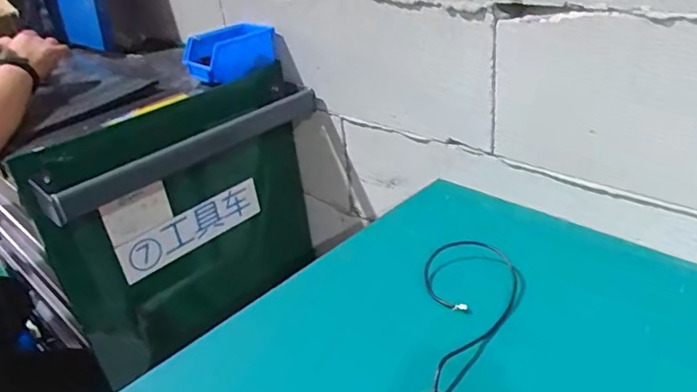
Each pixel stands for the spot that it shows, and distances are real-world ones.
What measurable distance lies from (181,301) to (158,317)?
65 mm

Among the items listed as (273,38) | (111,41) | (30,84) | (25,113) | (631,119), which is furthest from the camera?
(111,41)

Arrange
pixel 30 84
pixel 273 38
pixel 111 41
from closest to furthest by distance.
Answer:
pixel 30 84, pixel 273 38, pixel 111 41

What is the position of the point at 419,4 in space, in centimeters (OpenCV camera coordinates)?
(9.1, -24.6, 69.7)

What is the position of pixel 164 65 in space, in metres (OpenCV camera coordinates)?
(-0.334, -0.238, 0.989)

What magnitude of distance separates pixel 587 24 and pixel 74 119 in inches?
26.79

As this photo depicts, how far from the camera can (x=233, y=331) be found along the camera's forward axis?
604 millimetres

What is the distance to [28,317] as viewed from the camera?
122.0 centimetres

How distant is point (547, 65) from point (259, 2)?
500mm

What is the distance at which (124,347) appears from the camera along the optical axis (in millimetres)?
1317

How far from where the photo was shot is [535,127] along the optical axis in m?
0.660

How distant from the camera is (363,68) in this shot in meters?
0.814

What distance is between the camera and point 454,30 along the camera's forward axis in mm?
680

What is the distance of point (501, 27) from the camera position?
2.101 feet

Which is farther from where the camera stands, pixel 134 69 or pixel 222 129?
pixel 134 69

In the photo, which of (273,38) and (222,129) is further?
(273,38)

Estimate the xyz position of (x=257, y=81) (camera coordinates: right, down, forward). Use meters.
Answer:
(-0.153, -0.192, 0.908)

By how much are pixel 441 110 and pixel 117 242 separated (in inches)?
20.34

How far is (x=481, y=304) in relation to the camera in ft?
1.859

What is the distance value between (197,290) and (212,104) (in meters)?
0.628

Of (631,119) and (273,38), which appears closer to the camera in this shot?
(631,119)

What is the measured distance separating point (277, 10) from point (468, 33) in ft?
1.141

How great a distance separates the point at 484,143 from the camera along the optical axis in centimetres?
73.1
